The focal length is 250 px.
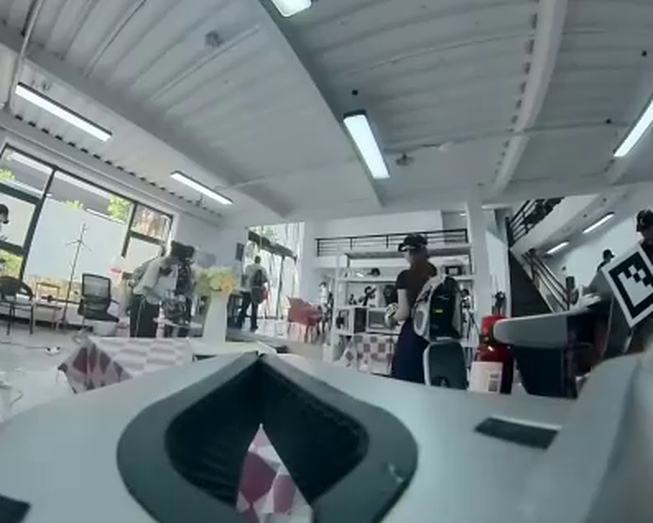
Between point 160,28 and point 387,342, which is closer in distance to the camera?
point 160,28

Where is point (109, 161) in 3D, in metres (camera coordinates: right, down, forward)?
(-3.807, -1.704, 3.098)

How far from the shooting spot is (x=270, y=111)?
7.609 feet

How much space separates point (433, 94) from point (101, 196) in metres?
5.317

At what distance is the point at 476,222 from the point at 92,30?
5.375 meters

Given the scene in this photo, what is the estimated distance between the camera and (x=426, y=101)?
220.1 centimetres

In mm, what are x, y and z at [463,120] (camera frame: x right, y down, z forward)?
(1594, -1484, 2444)

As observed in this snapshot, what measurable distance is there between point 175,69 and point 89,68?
1.001 metres

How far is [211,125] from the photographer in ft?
8.154

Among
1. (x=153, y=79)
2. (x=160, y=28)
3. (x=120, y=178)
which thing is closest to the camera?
(x=160, y=28)

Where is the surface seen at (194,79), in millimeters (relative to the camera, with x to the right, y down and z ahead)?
(-1205, -1758, 1770)

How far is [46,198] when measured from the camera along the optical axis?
90.64 inches

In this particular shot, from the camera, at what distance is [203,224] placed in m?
5.044

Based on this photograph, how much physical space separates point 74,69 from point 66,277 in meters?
3.226

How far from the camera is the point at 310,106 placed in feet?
7.481

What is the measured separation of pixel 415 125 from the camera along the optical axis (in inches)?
101.68

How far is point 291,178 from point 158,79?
8.055ft

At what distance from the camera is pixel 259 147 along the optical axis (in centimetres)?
300.1

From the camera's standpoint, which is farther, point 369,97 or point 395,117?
point 395,117

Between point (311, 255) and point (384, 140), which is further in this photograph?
point (311, 255)

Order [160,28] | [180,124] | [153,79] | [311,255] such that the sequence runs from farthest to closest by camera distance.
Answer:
[311,255] > [180,124] > [153,79] > [160,28]

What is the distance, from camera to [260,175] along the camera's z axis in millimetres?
3745

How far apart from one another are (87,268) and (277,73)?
4252mm
